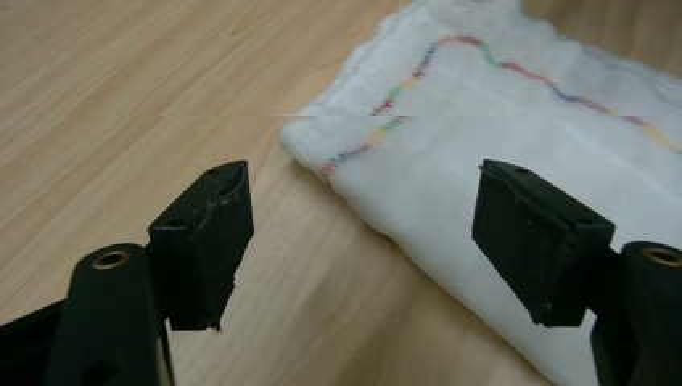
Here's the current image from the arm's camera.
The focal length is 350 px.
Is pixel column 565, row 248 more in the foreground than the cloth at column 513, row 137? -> Yes.
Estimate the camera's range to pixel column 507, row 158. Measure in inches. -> 6.0 in.
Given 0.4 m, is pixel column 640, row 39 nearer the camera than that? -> Yes.
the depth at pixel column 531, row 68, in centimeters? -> Approximately 17.4 cm.
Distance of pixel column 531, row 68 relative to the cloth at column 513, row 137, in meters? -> Around 0.045 m, point to point.
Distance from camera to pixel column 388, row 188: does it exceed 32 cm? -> No.
